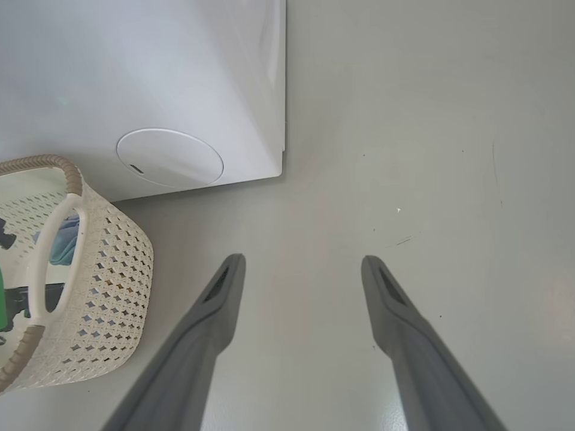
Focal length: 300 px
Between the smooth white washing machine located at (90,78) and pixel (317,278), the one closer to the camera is the smooth white washing machine located at (90,78).
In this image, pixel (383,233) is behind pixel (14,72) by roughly 10.4 cm.
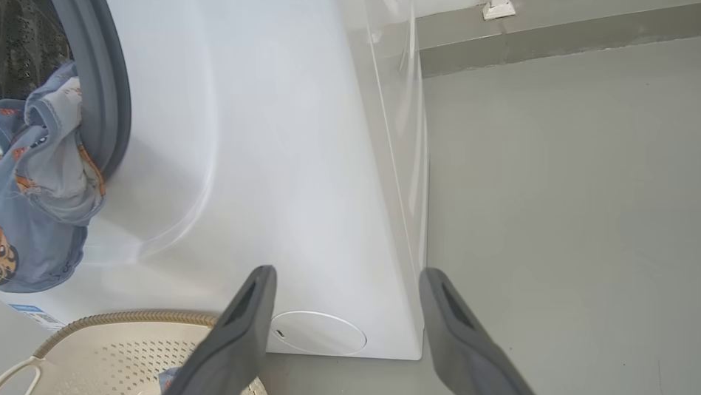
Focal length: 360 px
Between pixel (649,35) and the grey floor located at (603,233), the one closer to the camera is the grey floor located at (603,233).
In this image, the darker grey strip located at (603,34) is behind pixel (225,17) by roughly 60.4 cm.
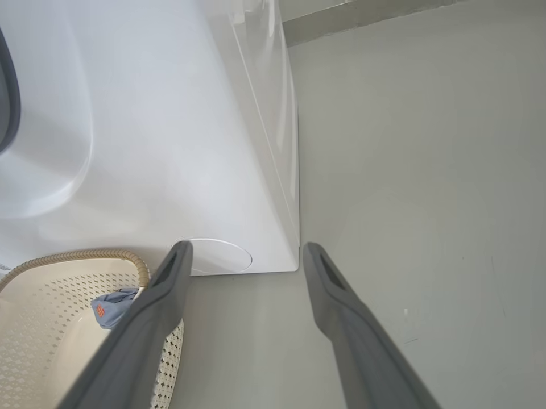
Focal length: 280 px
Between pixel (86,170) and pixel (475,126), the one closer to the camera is pixel (86,170).
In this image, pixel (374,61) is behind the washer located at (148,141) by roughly 46.3 cm.
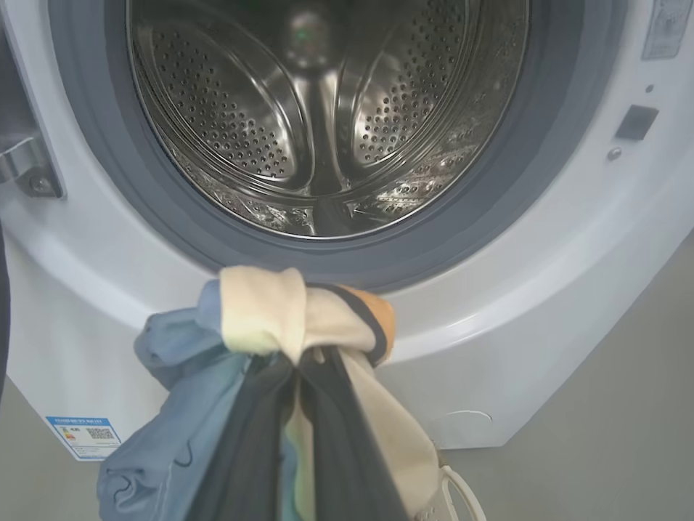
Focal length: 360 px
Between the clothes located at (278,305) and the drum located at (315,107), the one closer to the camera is the clothes.
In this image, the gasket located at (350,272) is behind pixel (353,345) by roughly 21.3 cm.
